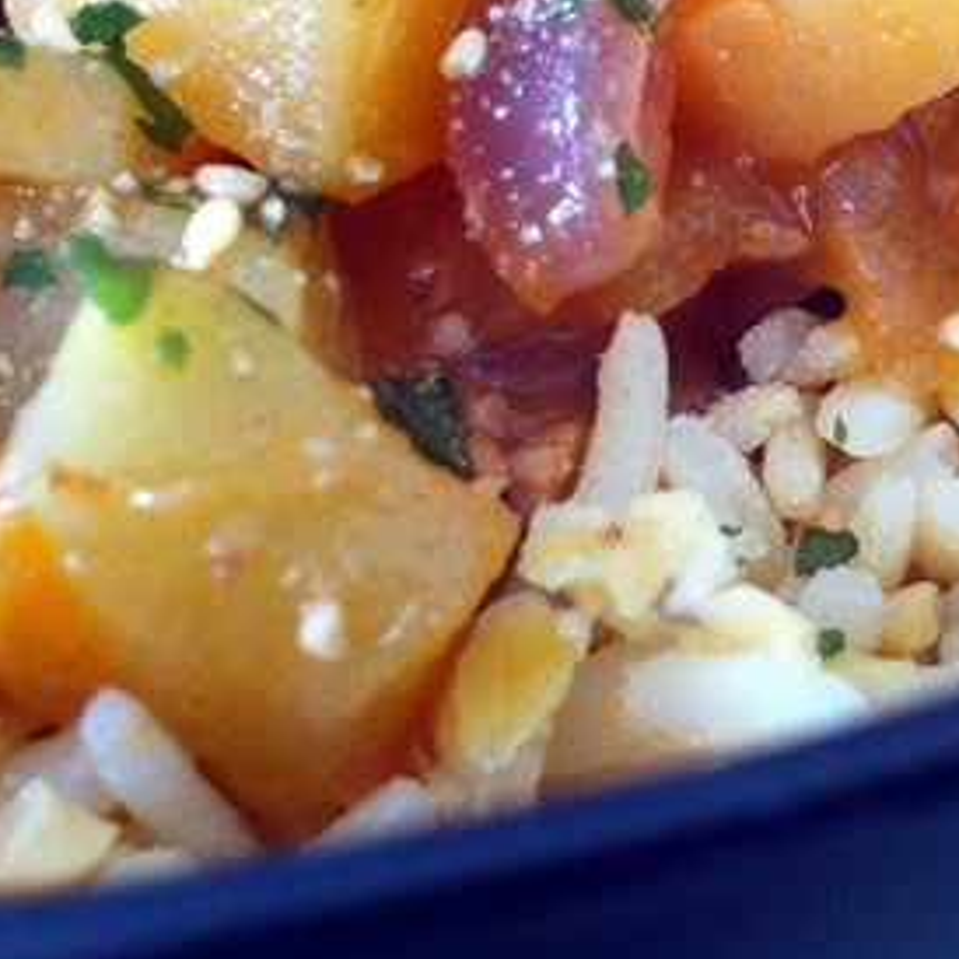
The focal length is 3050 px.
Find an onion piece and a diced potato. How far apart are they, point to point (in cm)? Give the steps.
Onion piece: pixel (586, 71), depth ~ 13.1 cm
Diced potato: pixel (218, 551), depth ~ 11.6 cm
Offset across the image ~ 2.3 cm
Depth offset = 13.1 - 11.6 = 1.5 cm
Straight-line distance = sqrt(offset across the image**2 + depth offset**2) = sqrt(2.3**2 + 1.5**2) = 2.7 cm
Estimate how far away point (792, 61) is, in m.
0.14
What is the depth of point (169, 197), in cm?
13.0
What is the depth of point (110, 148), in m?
0.13
